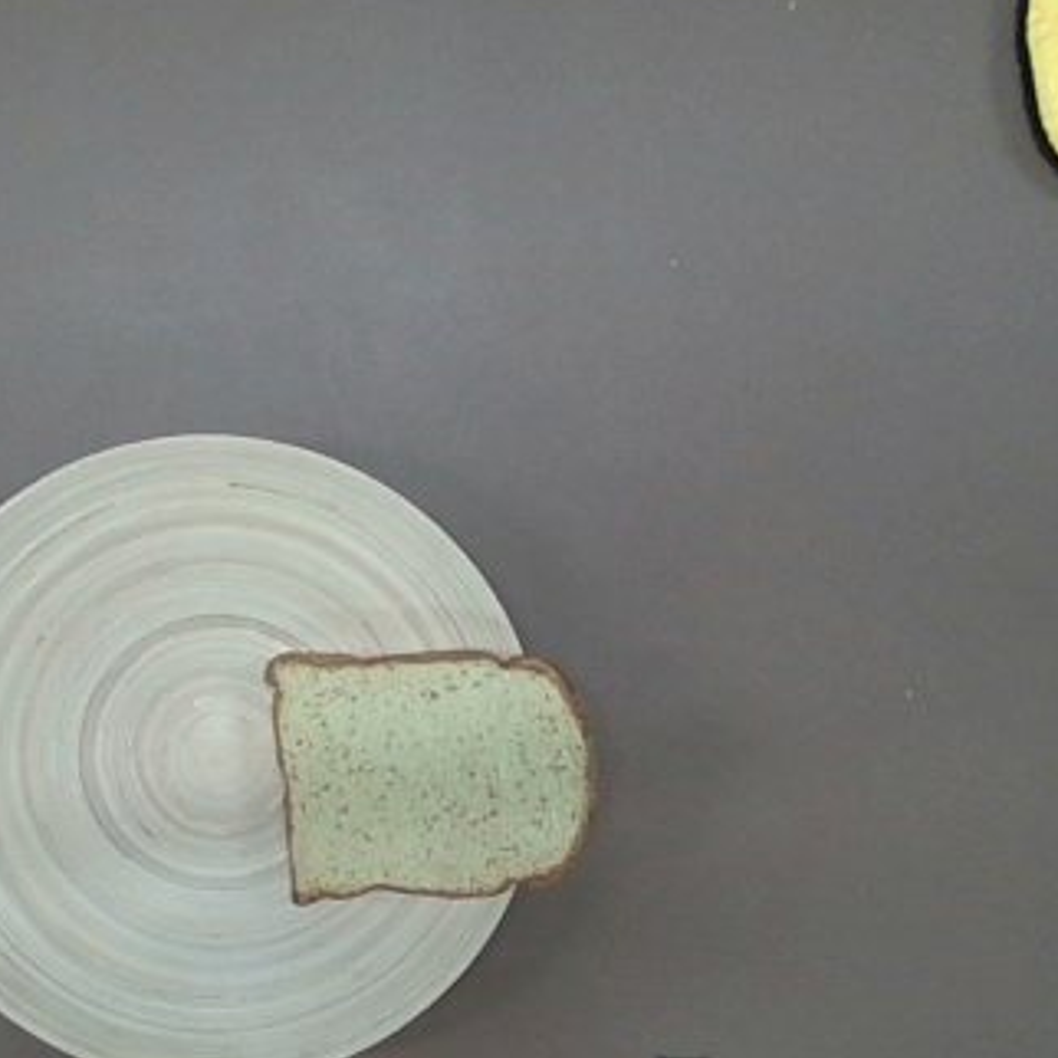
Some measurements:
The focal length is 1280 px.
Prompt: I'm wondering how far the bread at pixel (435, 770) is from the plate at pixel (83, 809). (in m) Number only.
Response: 0.170

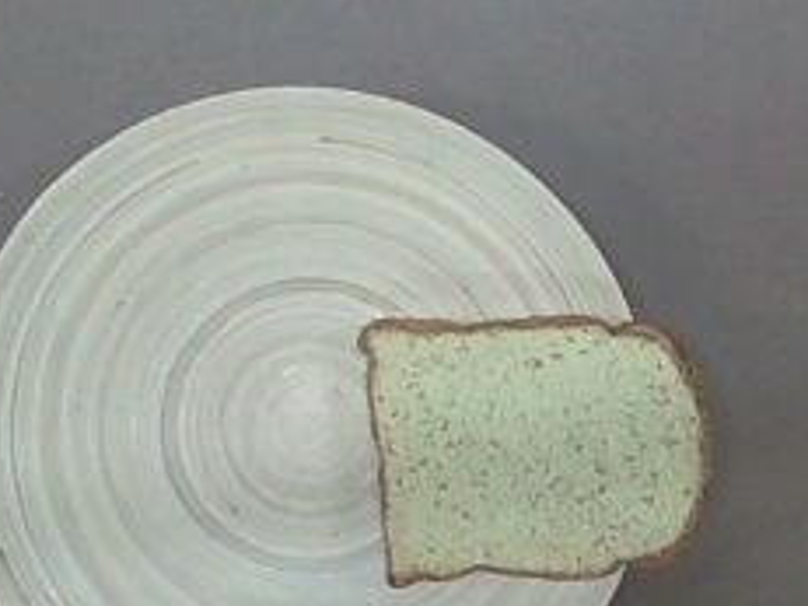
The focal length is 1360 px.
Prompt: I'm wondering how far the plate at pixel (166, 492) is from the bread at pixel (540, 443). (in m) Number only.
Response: 0.170

